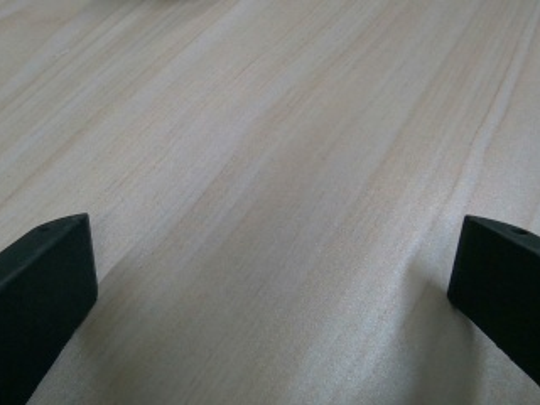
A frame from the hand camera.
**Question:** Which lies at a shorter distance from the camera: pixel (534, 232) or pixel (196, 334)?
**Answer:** Pixel (196, 334).

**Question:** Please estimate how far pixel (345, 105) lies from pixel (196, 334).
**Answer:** 9.2 centimetres.

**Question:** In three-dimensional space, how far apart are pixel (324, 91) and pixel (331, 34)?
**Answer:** 3.1 centimetres.

